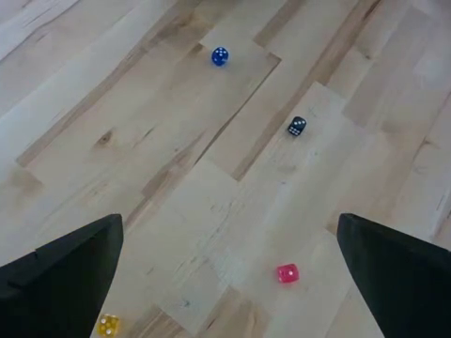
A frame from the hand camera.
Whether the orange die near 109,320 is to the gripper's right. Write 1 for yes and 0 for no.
0
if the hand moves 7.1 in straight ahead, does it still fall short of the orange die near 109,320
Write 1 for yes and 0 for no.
0
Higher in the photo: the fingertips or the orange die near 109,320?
the fingertips
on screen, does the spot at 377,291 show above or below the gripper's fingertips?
below
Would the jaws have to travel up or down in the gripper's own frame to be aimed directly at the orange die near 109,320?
down
